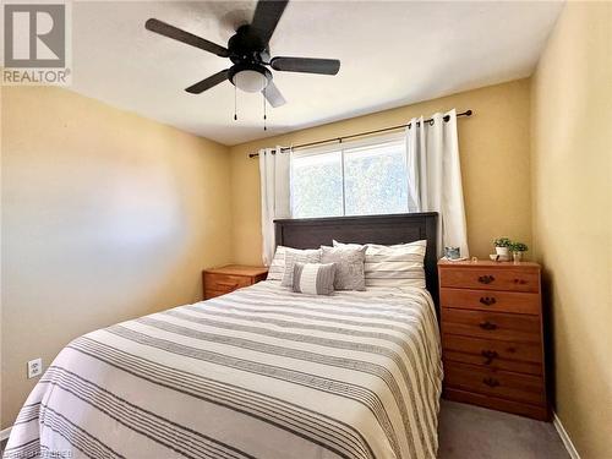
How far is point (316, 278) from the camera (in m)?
2.320
